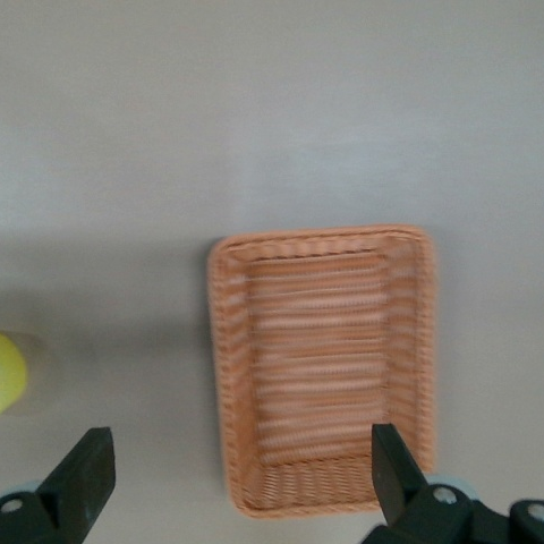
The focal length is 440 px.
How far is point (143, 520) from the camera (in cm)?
58.2
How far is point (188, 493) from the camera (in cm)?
57.8
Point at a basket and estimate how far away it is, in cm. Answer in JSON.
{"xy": [321, 312], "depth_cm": 54.3}
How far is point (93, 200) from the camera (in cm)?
52.0
